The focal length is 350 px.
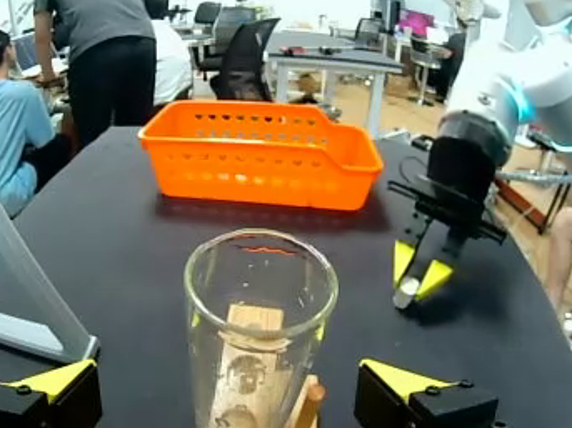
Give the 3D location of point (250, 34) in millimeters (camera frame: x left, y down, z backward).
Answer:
(116, -730, -1300)

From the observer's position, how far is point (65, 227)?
1.217ft

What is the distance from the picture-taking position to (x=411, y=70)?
4.30 meters

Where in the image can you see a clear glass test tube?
(255,353)

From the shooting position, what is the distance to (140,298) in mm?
298

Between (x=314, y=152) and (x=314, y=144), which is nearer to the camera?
(x=314, y=152)

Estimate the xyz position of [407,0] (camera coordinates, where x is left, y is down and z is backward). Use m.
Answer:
(-1.939, -3.159, -4.381)

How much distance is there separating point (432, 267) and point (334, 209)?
0.17m

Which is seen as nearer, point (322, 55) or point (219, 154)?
point (219, 154)

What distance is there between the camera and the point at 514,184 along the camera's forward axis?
2499 mm

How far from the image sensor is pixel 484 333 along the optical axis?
0.968 ft

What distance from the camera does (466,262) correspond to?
1.257 feet

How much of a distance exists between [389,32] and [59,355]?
519.0cm

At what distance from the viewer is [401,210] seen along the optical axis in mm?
459

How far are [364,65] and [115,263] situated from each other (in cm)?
160.7

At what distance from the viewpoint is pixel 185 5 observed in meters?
4.36

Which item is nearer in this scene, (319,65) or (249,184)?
(249,184)

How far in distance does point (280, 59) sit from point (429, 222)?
4.725ft
